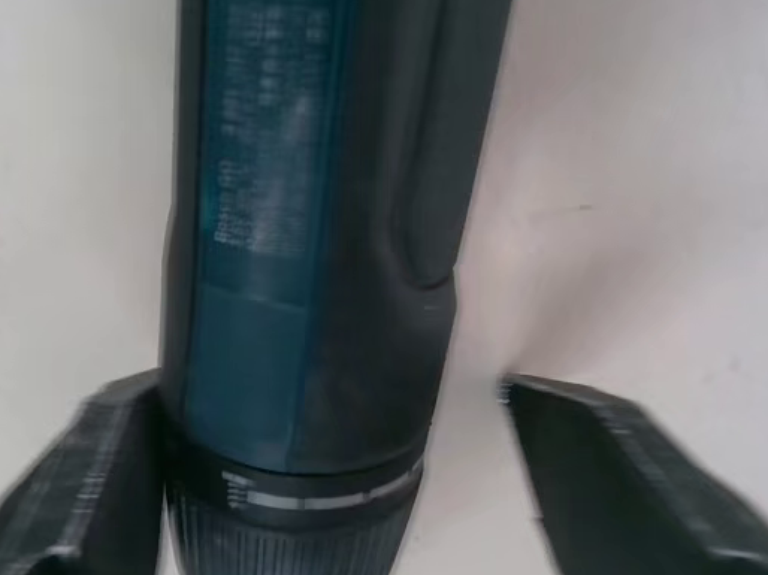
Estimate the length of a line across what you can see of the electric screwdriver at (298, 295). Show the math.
Real size ~ 3.9 cm
Endpoints: (165, 289), (455, 304)
Size in pixels = sqrt((455 - 165)**2 + (304 - 289)**2) = 290 px
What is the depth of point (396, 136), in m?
0.062
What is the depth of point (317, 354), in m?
0.068
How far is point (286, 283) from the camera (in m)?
0.065
